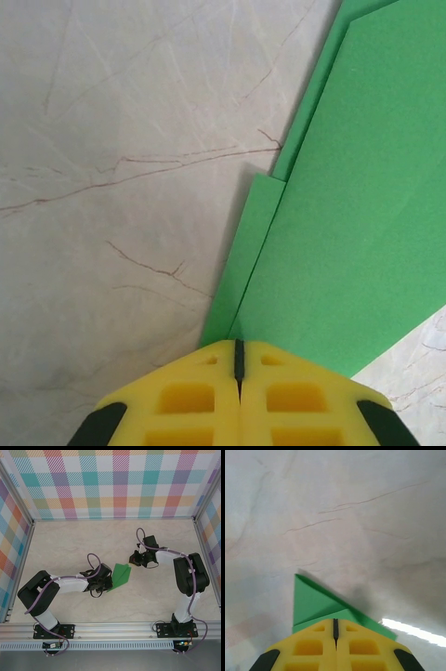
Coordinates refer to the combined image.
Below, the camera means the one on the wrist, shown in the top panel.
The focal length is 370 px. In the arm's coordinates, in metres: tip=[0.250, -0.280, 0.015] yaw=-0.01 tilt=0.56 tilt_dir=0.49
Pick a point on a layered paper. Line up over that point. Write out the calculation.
Layered paper: pixel (390, 186)
Where the gripper would land: (235, 358)
Gap right in the picture ≈ 0.052 m
Gap up in the picture ≈ 0.043 m
Picture right, in the arm's axes = (cos(yaw), sin(yaw)) = (cos(-0.01), sin(-0.01)) = (1.000, -0.010)
Picture up, in the arm's axes = (-sin(yaw), cos(yaw)) = (0.010, 1.000)
Move = gap right × picture right + gap up × picture up = 0.052 × (1.000, -0.010) + 0.043 × (0.010, 1.000) = (0.052, 0.042) m
New position = tip + move = (0.250, -0.280) + (0.052, 0.042) = (0.302, -0.238) m
Distance to move = √(0.052² + 0.042²) = 0.067 m
Lined up to begin with (within 0.02 m)? 0.067 ≥ 0.02, so no
